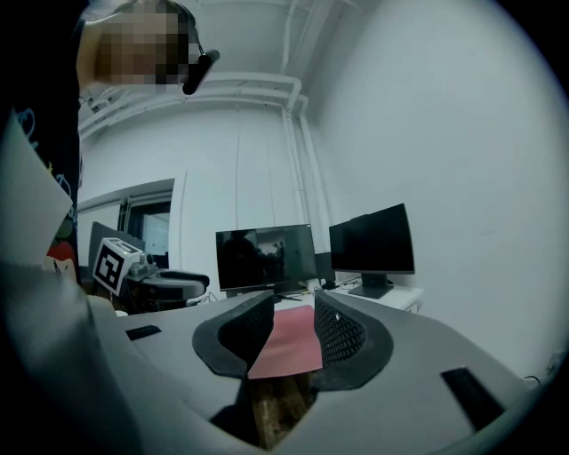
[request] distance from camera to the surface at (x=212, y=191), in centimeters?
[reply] Its depth is about 104.0 cm.
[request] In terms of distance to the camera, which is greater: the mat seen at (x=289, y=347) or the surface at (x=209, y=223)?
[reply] The more distant is the surface at (x=209, y=223).
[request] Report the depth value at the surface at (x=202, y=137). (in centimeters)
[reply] The surface at (x=202, y=137) sits about 112.8 cm away.
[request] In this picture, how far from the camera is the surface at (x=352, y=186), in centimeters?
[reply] Its depth is about 108.0 cm.
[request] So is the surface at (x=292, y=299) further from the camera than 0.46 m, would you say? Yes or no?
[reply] yes
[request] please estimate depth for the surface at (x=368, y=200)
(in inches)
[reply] Looks like 36.6 in.
